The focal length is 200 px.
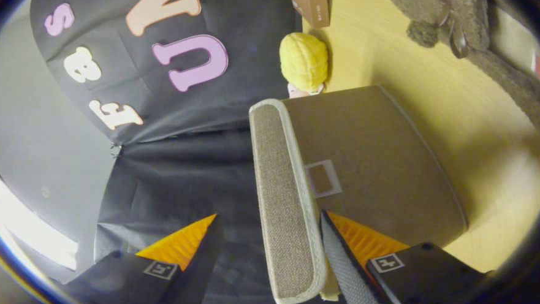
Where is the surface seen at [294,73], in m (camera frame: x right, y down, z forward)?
(0.060, -0.219, 0.451)

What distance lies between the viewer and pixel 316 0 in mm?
282

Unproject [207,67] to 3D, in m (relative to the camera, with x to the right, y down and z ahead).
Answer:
(-0.284, -0.433, 0.799)

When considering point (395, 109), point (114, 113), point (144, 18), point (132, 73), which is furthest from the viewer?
point (114, 113)

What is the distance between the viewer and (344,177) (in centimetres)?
17.7

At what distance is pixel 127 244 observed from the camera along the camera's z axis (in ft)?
2.434

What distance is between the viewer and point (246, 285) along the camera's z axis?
0.610 m

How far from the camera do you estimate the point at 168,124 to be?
1.094 m

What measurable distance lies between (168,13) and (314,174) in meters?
0.824

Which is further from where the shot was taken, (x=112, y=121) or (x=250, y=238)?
(x=112, y=121)

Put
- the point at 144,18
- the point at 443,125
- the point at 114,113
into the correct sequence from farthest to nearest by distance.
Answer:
the point at 114,113 > the point at 144,18 > the point at 443,125

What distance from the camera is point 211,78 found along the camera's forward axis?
862 mm

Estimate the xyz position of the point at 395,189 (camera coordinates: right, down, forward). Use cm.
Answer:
(12.0, 4.4, 16.5)

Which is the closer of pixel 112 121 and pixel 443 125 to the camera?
pixel 443 125

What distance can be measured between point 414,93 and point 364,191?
0.580 ft

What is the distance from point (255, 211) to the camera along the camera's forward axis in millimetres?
802

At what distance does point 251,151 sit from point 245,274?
2.142 feet

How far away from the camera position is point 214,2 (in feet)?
1.703

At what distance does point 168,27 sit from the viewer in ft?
1.874

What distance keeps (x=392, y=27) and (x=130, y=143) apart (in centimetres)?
151.9

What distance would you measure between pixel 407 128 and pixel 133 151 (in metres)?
1.409

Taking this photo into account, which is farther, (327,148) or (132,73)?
(132,73)

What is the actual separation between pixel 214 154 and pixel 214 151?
0.086 feet
